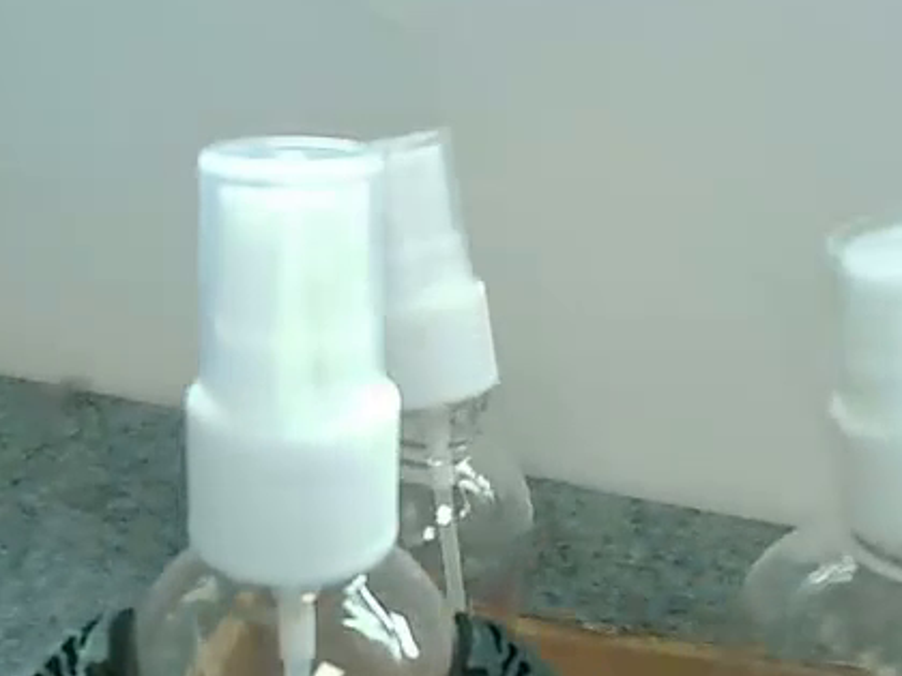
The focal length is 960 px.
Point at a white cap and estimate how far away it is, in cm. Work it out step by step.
Location: (441, 350)
Opposite edges: (406, 136), (447, 401)
Apparent span = sqrt((447 - 406)**2 + (401 - 136)**2) = 268 px
Actual span ~ 4.2 cm
Depth = focal length * actual span / apparent span = 960 * 4.2 / 268 = 15.0 cm
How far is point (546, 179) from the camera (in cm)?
29.9
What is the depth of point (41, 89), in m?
0.335
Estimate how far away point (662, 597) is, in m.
0.287
